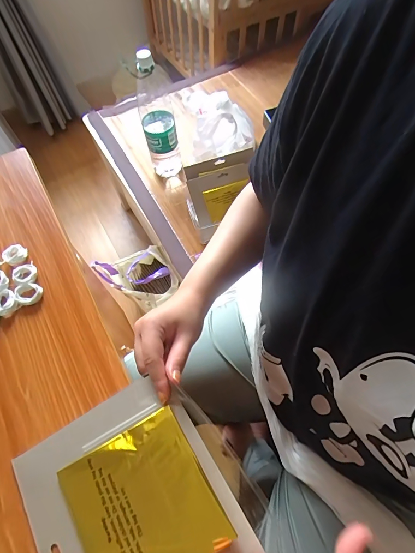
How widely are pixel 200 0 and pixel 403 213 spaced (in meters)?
1.20

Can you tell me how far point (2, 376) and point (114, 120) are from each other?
976mm

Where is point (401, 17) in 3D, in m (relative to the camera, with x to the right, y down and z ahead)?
(0.119, -0.158, 0.190)

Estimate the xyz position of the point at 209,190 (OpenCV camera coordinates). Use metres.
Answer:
(0.005, -0.226, 0.819)

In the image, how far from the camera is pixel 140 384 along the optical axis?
1.074 ft

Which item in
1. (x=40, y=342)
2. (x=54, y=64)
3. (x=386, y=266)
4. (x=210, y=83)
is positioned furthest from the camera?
(x=54, y=64)

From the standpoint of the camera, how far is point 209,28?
1.10m

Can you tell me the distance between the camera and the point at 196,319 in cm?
36.1

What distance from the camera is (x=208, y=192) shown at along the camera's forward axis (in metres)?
0.82

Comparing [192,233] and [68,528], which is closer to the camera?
[68,528]

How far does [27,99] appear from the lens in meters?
1.51

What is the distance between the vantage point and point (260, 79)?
43.90 inches

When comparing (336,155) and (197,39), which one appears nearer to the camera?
(336,155)

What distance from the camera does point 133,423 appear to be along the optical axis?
1.018ft

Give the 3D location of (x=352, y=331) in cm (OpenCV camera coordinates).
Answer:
(11.3, 4.3, 24.3)

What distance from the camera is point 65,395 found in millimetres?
330

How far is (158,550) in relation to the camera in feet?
0.85

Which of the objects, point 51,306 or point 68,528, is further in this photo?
point 51,306

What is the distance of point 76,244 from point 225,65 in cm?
89.4

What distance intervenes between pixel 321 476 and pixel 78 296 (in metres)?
0.42

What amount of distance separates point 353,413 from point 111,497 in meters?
0.23

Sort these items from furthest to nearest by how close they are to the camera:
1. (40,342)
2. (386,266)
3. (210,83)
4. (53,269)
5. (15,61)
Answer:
(15,61) > (210,83) > (53,269) > (40,342) > (386,266)

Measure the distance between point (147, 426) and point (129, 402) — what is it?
30 mm
